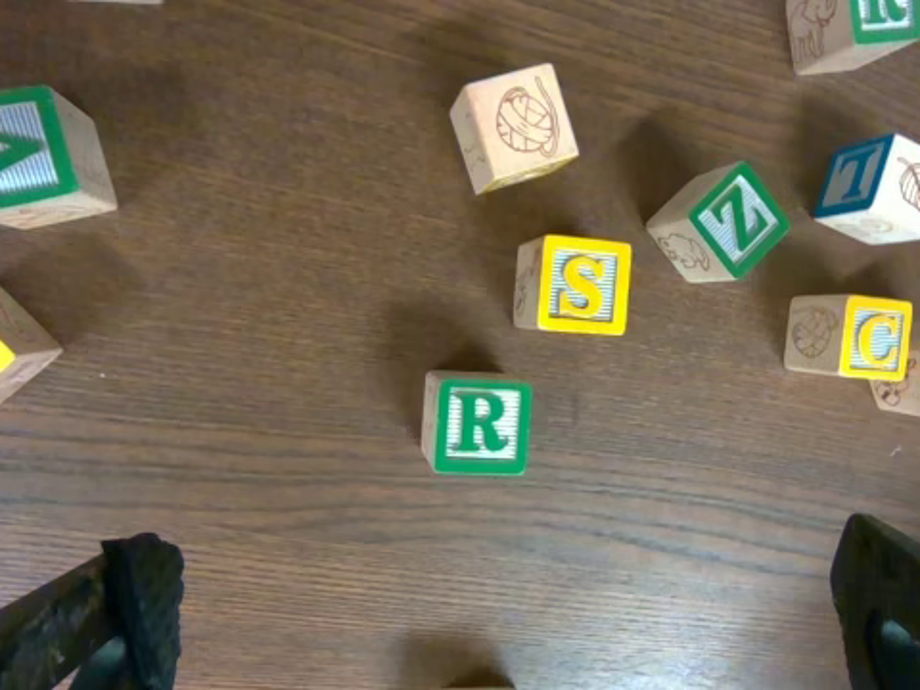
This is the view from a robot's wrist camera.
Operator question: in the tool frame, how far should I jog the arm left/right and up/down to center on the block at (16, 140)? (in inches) The sideways and vertical offset from the gripper's axis to the block at (16, 140) is 5.0 inches left and 1.9 inches up.
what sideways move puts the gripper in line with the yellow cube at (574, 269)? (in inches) Close to 1.1 inches right.
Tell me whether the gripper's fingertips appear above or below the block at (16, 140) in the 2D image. In the 2D image, the gripper's fingertips are below the block at (16, 140).
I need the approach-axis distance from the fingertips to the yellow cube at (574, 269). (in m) 0.122 meters.
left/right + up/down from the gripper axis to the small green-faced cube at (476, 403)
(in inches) It's 0.1 inches left and 1.2 inches down in the gripper's frame.
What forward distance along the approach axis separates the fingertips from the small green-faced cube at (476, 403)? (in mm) The small green-faced cube at (476, 403): 99 millimeters.
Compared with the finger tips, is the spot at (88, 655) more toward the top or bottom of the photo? The spot at (88, 655) is nearer the bottom of the photo than the finger tips.
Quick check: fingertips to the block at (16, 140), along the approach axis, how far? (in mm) About 102 millimeters along the axis.
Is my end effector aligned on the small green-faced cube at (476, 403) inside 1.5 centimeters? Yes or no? no
